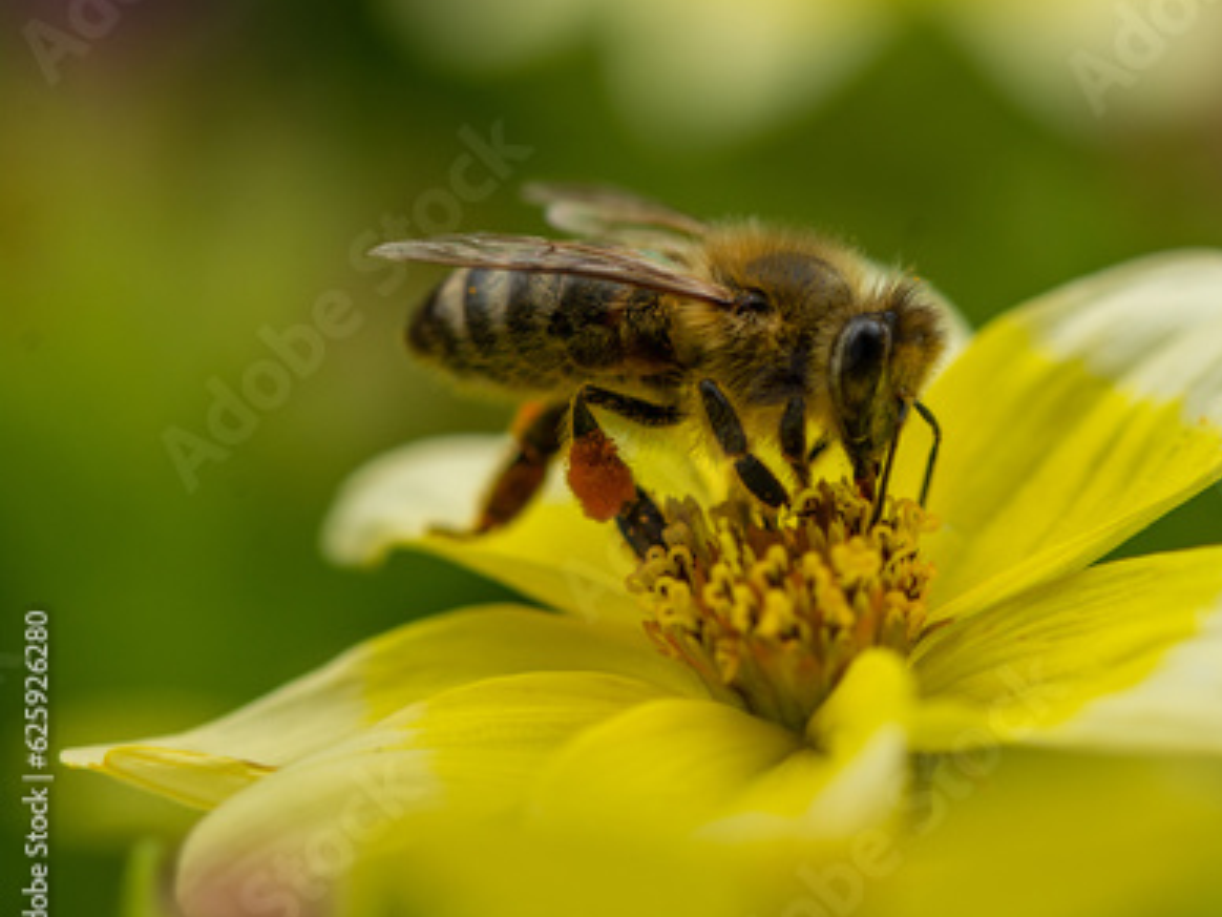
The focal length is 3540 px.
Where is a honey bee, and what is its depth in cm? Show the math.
Position in the image: (675, 345)
Edges: (417, 319), (933, 370)
Span in pixels = √((933 - 417)² + (370 - 319)²) = 519 px
Real span ≈ 1.3 cm
Depth = focal length × real span / span in pixels = 3540 × 1.3 / 519 = 8.9 cm
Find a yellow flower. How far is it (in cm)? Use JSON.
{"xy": [851, 612], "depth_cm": 8.3}
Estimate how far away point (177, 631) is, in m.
0.120
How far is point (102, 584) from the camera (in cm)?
12.0
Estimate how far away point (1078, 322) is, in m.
0.093
